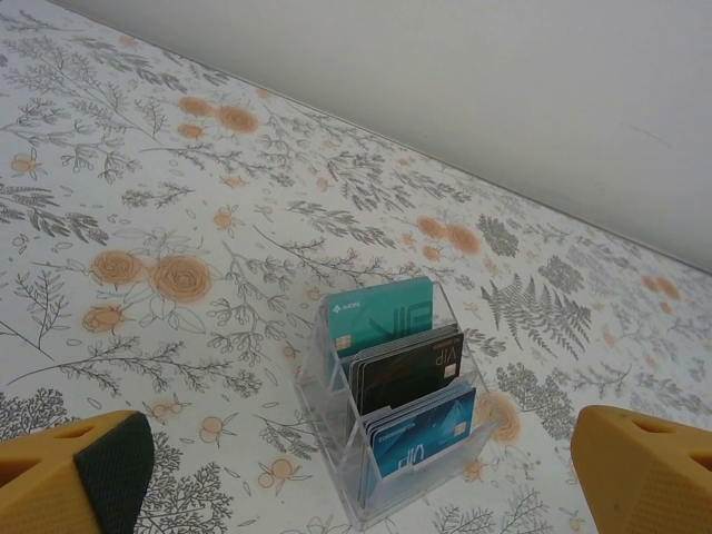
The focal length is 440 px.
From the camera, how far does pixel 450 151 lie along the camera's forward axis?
61.8 centimetres

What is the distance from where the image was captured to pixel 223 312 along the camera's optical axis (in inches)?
11.90

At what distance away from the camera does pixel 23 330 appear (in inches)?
9.57

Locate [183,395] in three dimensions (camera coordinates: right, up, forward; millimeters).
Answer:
(-100, -76, 258)

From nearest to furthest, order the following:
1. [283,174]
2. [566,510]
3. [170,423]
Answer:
[170,423], [566,510], [283,174]

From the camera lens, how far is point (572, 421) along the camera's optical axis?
0.378 metres

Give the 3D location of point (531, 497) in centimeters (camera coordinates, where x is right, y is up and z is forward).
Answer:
(13.1, -16.7, 31.5)

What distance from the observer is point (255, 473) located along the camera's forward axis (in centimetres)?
24.9

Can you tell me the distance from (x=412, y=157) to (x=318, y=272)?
0.242 m

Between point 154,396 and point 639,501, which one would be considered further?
point 154,396

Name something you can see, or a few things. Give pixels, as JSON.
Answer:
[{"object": "clear box", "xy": [395, 412]}]

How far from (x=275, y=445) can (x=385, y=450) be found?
6.7cm

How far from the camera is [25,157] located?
0.310 m

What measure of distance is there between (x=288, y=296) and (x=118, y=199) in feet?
0.473

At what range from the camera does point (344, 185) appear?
443 millimetres

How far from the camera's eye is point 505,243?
50.4cm

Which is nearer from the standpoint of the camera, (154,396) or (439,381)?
(154,396)

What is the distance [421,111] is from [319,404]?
436 mm
